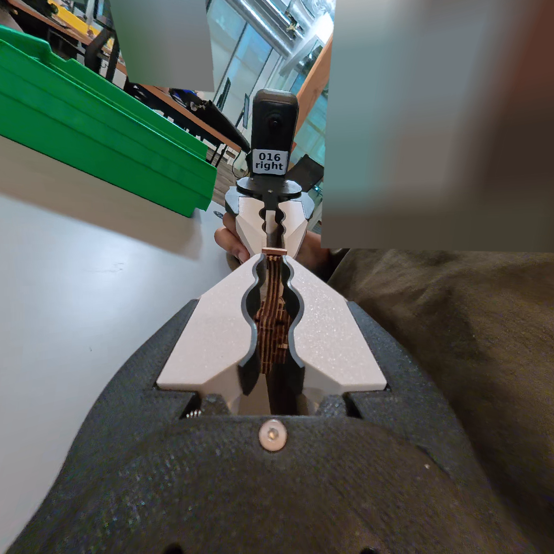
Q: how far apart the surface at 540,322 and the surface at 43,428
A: 0.282 m
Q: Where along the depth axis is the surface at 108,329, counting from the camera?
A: 0.179 m
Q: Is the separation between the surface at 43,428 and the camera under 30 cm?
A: yes
